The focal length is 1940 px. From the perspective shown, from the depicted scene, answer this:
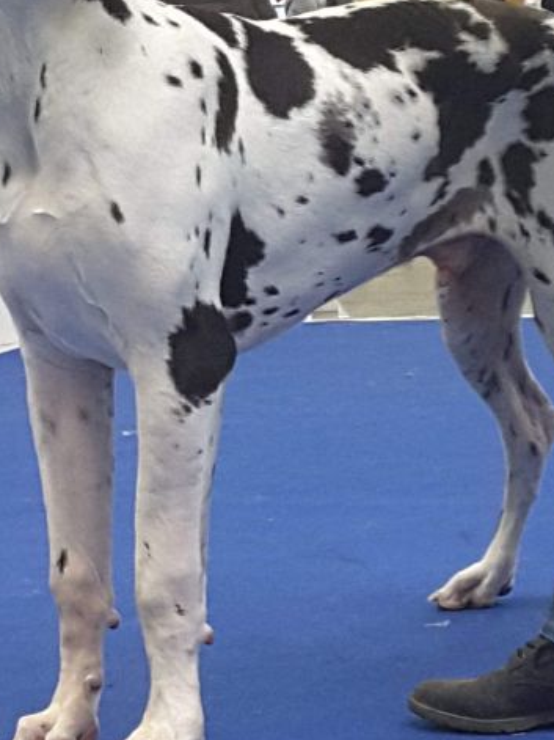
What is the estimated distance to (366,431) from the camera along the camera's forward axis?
17.7ft

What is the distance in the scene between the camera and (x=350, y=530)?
4.26 meters

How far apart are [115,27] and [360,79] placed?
58cm

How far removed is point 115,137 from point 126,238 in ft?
0.49

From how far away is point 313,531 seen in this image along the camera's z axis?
14.0 ft

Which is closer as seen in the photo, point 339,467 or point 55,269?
point 55,269

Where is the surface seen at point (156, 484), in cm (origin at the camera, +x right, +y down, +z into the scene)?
(-18, 17, 284)

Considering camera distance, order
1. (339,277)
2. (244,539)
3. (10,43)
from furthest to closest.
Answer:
(244,539) > (339,277) > (10,43)

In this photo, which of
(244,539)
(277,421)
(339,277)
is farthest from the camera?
(277,421)

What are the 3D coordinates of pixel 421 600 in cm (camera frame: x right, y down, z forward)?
(27, 44, 374)

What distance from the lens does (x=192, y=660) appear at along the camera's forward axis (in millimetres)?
2905

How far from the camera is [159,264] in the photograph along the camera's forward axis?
2.77 m

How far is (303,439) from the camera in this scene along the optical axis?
17.5 ft

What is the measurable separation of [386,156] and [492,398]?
73 cm

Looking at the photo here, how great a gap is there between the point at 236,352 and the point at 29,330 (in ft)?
1.05

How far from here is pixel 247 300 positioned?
3056mm

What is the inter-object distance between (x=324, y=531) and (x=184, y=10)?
149 centimetres

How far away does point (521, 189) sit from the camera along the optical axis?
3.48 meters

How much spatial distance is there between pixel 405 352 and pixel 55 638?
11.1ft

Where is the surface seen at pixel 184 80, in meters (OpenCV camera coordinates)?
(-0.14, -0.43, 2.89)

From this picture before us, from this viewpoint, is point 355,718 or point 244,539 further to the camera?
point 244,539

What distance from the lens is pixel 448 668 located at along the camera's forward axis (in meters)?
3.33
